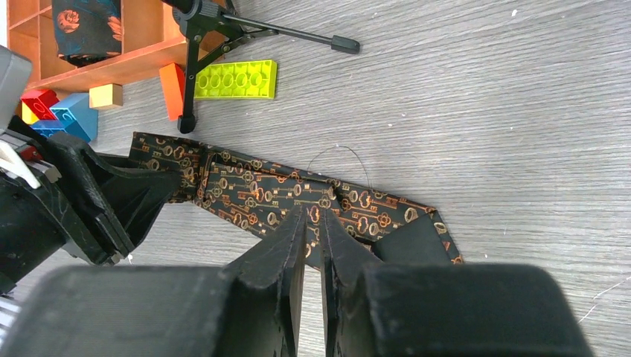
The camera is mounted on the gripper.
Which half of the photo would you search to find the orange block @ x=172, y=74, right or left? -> Left.
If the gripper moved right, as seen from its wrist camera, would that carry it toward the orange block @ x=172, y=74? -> No.
